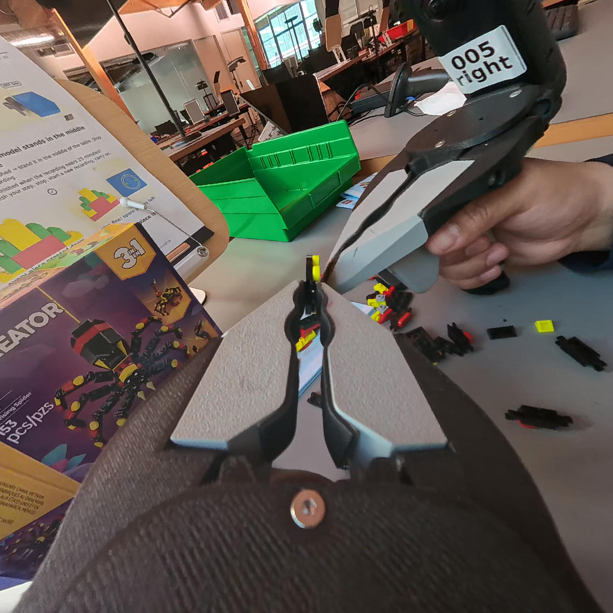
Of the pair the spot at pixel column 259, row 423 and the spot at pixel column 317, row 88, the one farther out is the spot at pixel column 317, row 88.
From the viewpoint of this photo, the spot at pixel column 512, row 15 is 14 centimeters away.
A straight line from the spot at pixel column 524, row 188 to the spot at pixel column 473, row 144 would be 4 centimeters long.
